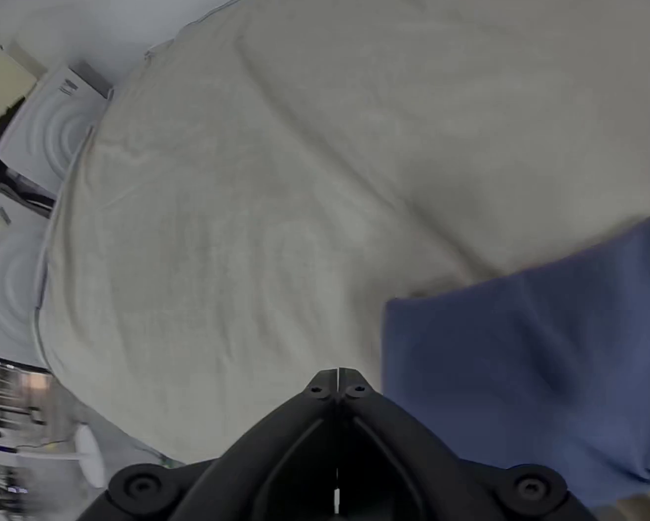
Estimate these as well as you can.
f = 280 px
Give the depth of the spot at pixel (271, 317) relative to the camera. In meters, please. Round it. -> 0.17
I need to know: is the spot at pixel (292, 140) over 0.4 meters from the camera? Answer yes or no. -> No
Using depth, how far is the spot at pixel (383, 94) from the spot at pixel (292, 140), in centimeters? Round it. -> 8
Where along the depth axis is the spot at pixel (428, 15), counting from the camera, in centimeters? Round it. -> 18
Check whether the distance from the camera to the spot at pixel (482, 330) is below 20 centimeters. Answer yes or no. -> Yes
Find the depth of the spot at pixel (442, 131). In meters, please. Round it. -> 0.15
